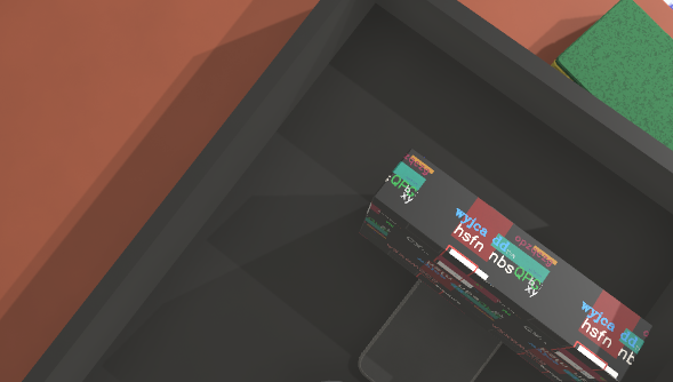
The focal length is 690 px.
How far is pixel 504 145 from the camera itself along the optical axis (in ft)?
1.558

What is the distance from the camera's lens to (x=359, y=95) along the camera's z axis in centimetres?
48.7

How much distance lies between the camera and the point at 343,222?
1.576 feet

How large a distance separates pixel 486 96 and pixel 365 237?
0.429 ft

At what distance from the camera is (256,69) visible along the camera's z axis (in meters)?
0.499

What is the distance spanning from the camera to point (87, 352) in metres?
0.452

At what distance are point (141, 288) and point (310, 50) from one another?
19.2 centimetres

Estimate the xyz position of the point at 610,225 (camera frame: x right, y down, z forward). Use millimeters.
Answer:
(187, 24, 464)

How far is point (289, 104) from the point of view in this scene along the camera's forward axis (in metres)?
0.475

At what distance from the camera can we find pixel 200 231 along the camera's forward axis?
1.604 ft

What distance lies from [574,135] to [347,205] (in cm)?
16.1

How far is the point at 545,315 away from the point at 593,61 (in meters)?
0.180

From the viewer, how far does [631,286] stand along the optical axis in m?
0.459

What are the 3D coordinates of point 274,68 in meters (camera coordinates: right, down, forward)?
(-0.038, -0.075, 0.420)

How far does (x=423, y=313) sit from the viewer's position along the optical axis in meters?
0.462

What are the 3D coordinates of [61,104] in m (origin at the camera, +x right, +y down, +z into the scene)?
(-0.202, -0.064, 0.509)
